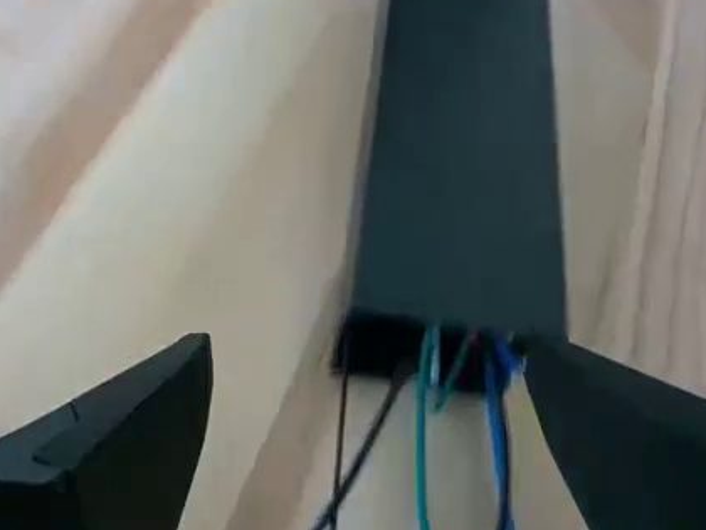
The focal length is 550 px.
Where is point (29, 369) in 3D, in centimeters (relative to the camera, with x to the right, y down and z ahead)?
(-11.5, 3.7, 18.7)

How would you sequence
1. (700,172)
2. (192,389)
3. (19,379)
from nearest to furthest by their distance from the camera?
(192,389)
(19,379)
(700,172)

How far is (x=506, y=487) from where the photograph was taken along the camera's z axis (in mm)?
193

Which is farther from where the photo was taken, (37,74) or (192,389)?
(37,74)

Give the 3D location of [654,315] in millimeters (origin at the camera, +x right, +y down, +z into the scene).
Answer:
(124, 21, 230)

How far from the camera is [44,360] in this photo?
0.189m

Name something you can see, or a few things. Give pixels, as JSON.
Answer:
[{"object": "cables", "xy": [421, 443]}]

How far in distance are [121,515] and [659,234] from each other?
246mm

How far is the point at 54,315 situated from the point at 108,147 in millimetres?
75

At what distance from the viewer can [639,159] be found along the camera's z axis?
0.259 m

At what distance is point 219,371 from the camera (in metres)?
0.198

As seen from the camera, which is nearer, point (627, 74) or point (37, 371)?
point (37, 371)

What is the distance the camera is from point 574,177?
0.820 ft

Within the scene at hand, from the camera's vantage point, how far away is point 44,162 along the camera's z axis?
0.219 meters

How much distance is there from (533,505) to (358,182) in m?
0.140

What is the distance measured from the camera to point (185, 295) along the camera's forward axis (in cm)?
20.7

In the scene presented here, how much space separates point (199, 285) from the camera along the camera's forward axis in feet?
0.686

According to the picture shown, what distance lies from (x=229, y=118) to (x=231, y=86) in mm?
18
